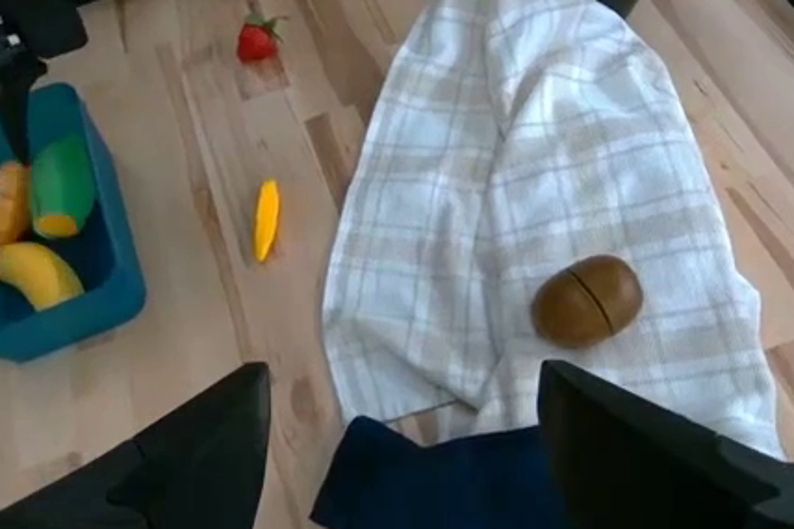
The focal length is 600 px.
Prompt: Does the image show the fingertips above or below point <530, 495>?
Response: Above.

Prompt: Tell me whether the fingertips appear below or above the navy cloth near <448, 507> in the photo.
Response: Above.

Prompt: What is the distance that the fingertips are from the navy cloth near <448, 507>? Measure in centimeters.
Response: Approximately 24.3 centimeters.

